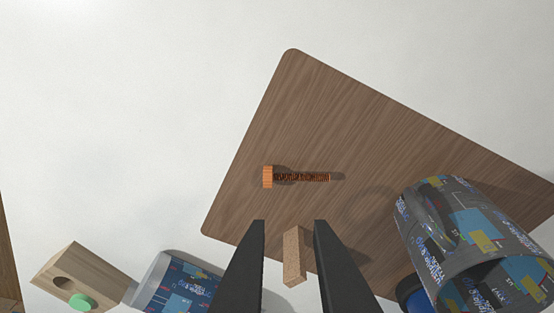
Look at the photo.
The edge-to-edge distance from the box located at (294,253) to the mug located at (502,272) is 10.7cm.
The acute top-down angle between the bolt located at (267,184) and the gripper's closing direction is 0 deg.
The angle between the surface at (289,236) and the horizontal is 90 deg.
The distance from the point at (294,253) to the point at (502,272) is 20.6cm.
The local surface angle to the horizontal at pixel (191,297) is 55 deg.
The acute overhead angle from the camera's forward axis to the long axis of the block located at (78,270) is 40 deg.
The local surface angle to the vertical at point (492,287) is 1 deg.
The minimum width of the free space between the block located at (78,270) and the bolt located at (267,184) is 26.5cm.
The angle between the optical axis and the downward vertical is 30 deg.
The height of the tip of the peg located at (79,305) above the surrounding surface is 0.7cm.
